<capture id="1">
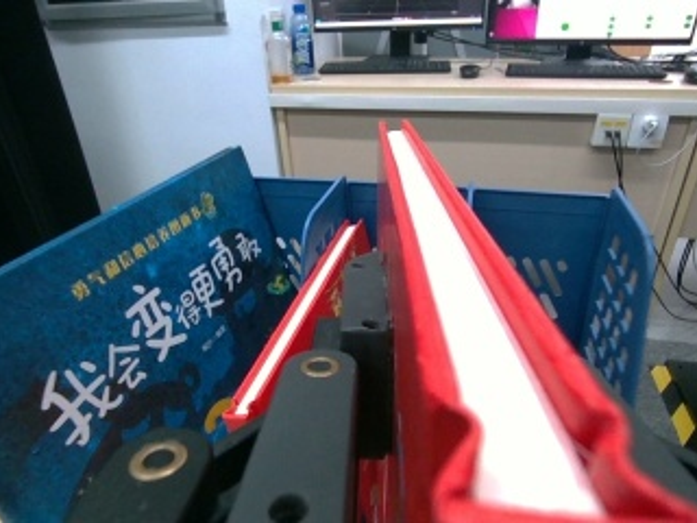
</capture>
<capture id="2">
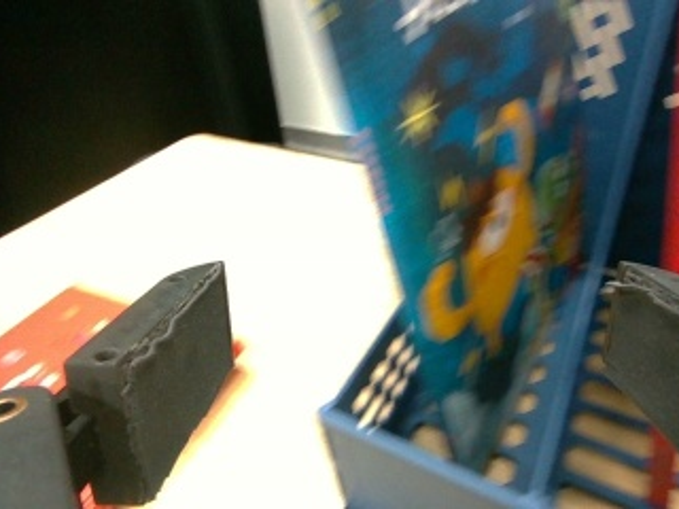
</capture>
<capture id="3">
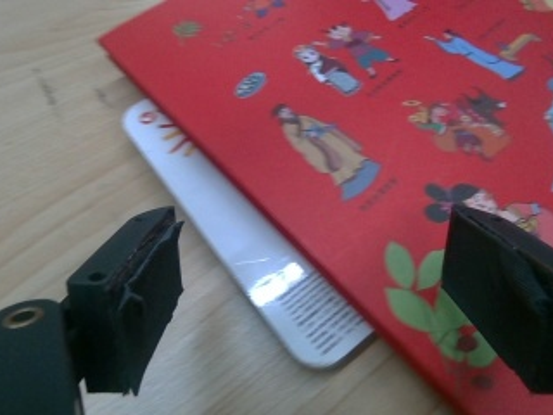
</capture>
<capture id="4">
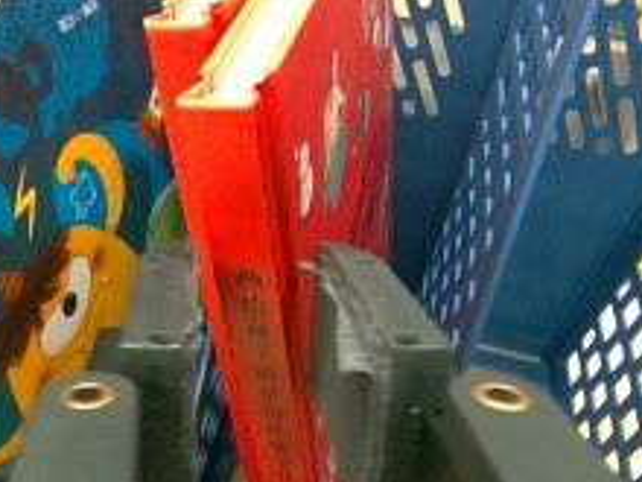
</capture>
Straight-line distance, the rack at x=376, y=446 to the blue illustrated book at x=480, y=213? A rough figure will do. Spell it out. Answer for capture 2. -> ten centimetres
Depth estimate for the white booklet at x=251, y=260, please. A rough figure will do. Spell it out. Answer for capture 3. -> thirteen centimetres
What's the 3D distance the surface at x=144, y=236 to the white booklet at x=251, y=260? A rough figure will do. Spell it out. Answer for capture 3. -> five centimetres
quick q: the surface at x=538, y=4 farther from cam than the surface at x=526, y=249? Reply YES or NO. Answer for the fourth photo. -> NO
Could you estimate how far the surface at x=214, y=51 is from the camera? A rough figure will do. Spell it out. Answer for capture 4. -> eight centimetres
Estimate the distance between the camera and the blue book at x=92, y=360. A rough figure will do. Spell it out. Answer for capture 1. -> twenty-one centimetres
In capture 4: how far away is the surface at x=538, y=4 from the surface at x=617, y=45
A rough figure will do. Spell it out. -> six centimetres
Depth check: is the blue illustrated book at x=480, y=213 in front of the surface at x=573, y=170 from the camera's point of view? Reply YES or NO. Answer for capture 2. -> YES
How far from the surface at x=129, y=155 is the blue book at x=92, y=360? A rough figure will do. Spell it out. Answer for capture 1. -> one hundred sixty-six centimetres
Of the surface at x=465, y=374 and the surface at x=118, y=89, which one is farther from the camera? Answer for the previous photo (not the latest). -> the surface at x=118, y=89
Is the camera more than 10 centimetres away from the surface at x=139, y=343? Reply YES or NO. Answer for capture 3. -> NO
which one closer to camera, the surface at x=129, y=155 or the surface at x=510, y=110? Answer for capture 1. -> the surface at x=510, y=110
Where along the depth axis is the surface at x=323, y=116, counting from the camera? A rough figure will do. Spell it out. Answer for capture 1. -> one hundred forty-three centimetres
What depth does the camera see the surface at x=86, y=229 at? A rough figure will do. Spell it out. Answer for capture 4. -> twenty-one centimetres
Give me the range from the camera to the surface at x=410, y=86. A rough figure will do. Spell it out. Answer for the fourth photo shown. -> twenty-nine centimetres
